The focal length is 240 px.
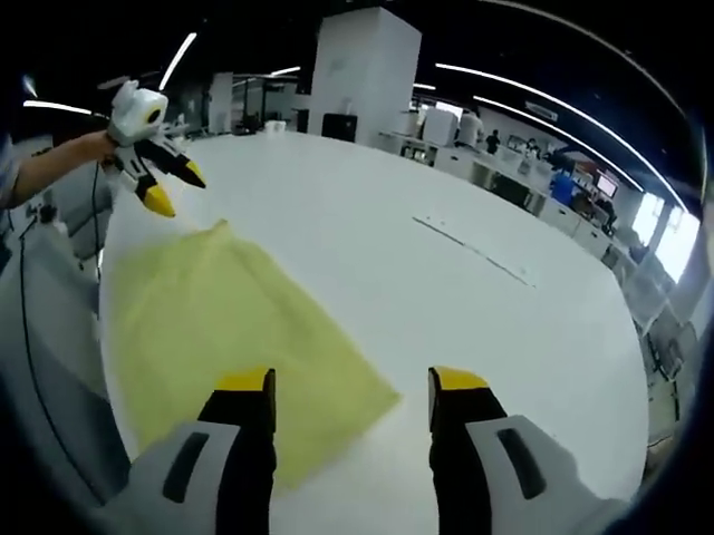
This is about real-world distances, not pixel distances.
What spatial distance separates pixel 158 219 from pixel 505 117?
278.61 inches

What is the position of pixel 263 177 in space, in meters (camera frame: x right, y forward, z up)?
(-0.240, 0.577, 0.245)

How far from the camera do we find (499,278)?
345 millimetres

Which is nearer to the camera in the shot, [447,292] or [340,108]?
[447,292]

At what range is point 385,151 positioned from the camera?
9.550 ft

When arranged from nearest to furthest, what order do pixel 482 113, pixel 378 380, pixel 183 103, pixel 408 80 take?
pixel 378 380, pixel 408 80, pixel 183 103, pixel 482 113

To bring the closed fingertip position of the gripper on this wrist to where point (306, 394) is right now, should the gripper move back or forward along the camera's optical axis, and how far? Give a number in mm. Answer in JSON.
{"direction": "forward", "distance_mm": 39}

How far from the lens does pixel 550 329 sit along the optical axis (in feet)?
0.837

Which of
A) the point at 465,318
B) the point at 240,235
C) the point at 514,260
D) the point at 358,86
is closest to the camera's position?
the point at 465,318

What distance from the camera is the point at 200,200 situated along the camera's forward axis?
1.448 ft

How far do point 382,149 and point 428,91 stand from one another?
13.306 ft

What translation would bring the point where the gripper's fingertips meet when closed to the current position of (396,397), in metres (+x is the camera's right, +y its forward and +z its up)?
(0.026, 0.050, -0.056)

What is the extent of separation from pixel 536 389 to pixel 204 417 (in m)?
0.299

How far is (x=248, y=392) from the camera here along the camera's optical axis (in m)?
0.076

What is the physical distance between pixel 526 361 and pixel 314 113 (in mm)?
3541

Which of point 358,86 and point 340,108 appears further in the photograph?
point 340,108

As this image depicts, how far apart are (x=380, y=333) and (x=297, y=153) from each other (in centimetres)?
86.1

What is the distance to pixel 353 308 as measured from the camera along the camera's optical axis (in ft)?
0.850

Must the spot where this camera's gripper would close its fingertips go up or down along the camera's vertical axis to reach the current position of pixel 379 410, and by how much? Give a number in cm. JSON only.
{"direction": "down", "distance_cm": 6.0}

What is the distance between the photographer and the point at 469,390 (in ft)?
0.260

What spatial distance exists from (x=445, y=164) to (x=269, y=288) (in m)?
2.302

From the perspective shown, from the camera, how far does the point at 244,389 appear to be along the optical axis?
78mm

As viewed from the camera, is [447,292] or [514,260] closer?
[447,292]

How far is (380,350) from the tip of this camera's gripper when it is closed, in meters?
0.095

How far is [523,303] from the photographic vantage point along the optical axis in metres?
0.298

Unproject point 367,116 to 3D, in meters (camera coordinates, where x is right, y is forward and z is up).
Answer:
(0.181, 2.407, 1.814)

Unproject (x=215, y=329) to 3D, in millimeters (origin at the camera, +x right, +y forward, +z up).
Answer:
(-135, 200, -61)
